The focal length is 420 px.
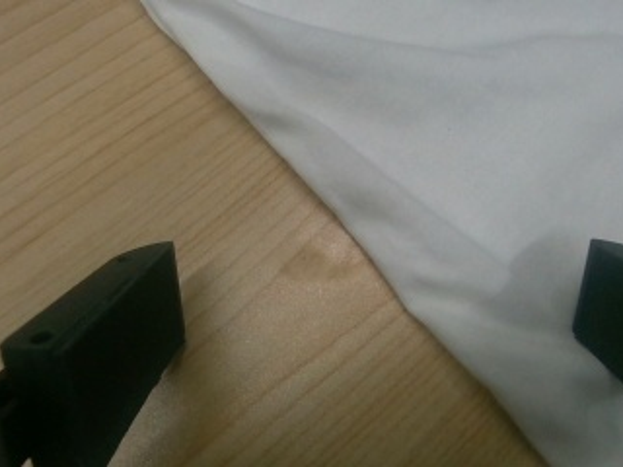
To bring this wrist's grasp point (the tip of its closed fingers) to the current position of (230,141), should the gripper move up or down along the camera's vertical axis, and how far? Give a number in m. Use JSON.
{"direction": "up", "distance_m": 0.033}

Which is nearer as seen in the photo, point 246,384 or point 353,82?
point 246,384

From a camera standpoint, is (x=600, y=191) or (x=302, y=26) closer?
(x=600, y=191)

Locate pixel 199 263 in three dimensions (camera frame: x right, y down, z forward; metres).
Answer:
(-0.028, 0.008, 0.107)

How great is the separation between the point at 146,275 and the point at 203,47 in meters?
0.08

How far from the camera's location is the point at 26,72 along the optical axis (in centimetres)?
13.0

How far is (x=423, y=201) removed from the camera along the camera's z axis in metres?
0.11

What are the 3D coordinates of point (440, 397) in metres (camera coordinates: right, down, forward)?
(0.029, 0.037, 0.094)

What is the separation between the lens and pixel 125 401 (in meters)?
0.07

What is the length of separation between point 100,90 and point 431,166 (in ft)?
0.32

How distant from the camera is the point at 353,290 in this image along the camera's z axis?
103 millimetres

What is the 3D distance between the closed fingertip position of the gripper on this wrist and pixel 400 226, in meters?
0.01

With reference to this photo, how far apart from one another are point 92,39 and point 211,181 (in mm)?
64

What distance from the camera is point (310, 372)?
0.10 meters

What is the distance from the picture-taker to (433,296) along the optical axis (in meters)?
0.10

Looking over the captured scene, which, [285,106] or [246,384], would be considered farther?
[285,106]

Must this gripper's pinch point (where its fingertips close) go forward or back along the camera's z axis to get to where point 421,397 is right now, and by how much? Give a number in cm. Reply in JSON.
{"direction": "back", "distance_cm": 1.9}

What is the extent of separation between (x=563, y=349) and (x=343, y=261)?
55 millimetres

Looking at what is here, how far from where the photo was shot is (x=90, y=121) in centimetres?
12.3

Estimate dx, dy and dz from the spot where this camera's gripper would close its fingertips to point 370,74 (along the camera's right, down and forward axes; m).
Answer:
(0.002, -0.054, 0.010)

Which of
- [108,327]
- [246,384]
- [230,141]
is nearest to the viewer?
[108,327]

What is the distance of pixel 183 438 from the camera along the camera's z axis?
3.70 inches

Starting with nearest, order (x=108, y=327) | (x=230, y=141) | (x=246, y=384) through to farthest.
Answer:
(x=108, y=327) < (x=246, y=384) < (x=230, y=141)

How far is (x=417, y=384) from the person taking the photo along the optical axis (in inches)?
3.75

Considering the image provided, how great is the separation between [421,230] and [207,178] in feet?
0.19

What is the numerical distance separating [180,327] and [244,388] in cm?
2.0

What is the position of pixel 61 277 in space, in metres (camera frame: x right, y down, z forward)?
(-0.062, 0.011, 0.108)
